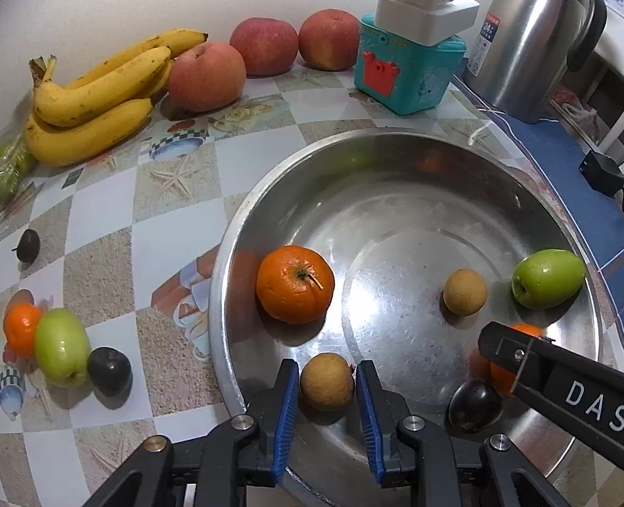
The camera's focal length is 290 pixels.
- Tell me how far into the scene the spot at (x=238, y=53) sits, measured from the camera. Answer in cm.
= 20.4
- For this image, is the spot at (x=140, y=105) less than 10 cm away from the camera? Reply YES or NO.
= NO.
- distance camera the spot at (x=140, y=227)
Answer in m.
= 0.166
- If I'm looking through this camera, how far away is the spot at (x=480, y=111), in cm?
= 26.2
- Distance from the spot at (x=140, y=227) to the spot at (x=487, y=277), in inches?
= 8.9
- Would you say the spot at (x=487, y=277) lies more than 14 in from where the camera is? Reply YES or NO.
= NO.
